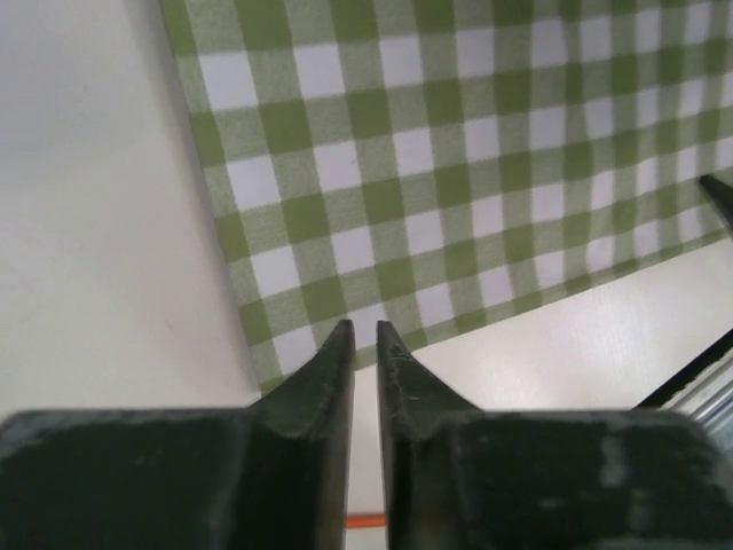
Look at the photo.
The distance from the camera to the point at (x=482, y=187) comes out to 29 cm.
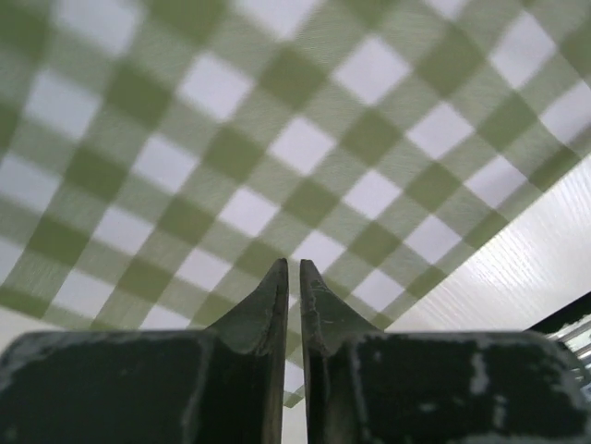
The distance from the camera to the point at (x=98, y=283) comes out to 22 cm.
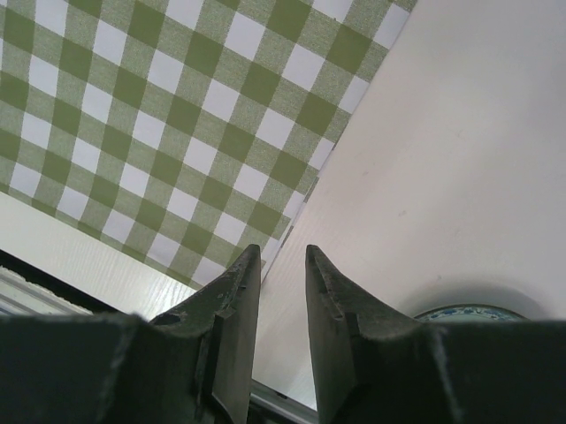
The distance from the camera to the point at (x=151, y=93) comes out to 28 cm.
